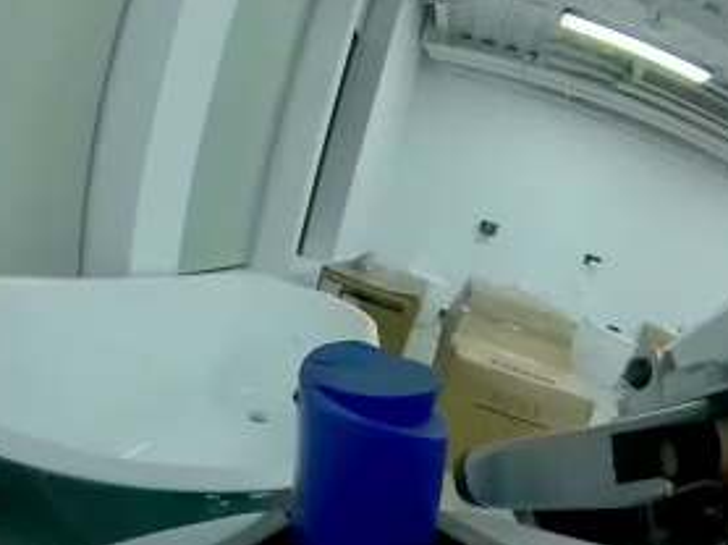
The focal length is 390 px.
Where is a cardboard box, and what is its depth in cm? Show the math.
Position in the image: (388, 294)
Edge pixels: (318, 286), (415, 318)
Size in pixels = sqrt((415 - 318)^2 + (318 - 286)^2) = 102 px
Actual size: about 46.5 cm
Depth = focal length * actual size / size in pixels = 390 * 46.5 / 102 = 177.8 cm
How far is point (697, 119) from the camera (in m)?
2.68
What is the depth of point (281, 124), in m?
1.76
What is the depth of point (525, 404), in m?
1.35
